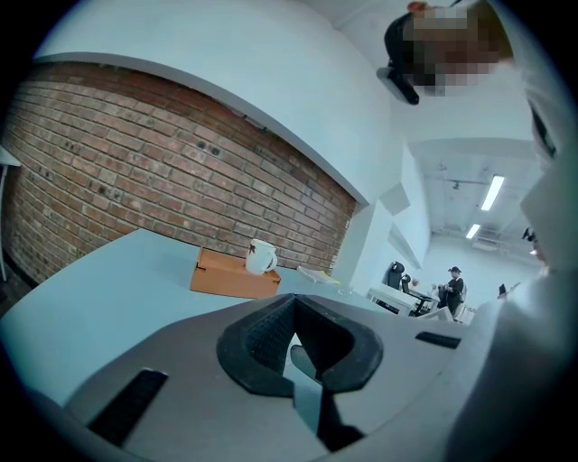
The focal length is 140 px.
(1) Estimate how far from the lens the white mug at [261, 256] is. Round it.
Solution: around 36 centimeters
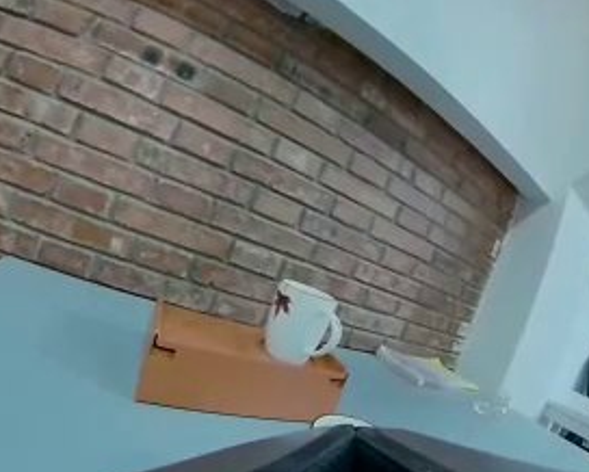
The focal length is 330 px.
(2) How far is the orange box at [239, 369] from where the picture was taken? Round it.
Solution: around 33 centimeters
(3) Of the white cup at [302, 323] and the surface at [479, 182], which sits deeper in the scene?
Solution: the surface at [479, 182]
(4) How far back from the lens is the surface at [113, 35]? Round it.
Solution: around 55 centimeters
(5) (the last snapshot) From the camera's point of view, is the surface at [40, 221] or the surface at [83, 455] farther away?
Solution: the surface at [40, 221]
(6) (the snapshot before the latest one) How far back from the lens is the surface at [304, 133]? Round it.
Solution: around 59 centimeters
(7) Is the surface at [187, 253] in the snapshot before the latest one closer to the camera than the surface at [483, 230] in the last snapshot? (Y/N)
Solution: Y
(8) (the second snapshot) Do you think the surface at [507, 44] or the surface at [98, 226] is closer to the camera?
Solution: the surface at [98, 226]
